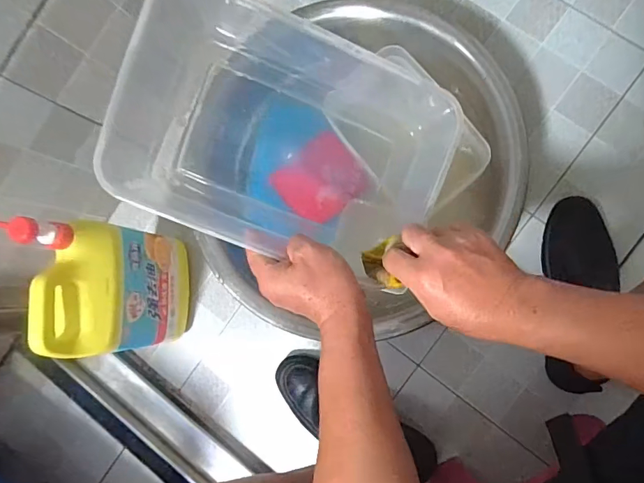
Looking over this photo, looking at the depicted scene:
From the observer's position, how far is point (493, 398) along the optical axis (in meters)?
0.664

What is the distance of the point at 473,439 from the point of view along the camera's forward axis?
662 millimetres

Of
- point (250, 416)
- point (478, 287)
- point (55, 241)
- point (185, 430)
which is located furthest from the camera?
point (250, 416)

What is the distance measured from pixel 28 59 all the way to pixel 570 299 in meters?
0.642

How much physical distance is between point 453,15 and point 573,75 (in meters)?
0.215

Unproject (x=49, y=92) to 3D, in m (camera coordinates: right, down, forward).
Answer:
(-0.339, -0.184, 0.616)

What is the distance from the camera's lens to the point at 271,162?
73.3 cm

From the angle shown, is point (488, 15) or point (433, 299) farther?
point (488, 15)

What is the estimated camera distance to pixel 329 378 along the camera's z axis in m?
0.382

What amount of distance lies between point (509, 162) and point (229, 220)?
14.31 inches

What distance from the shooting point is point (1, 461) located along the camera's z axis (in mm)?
816

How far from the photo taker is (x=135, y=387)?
77.0 centimetres

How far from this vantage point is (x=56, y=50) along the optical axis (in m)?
0.598

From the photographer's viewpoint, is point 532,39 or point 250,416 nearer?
point 532,39

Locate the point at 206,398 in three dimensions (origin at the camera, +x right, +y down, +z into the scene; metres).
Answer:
(-0.195, 0.270, 0.760)

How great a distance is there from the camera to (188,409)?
0.766 meters

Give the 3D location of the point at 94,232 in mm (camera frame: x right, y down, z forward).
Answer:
(-282, -8, 593)

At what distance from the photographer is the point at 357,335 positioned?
39.4 centimetres

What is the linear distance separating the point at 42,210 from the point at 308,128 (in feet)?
1.358

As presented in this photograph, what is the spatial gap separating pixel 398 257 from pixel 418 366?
1.148 feet

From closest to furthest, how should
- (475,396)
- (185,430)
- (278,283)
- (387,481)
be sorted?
1. (387,481)
2. (278,283)
3. (475,396)
4. (185,430)

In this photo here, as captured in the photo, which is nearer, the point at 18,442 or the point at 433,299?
the point at 433,299

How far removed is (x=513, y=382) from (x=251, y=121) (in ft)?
1.890
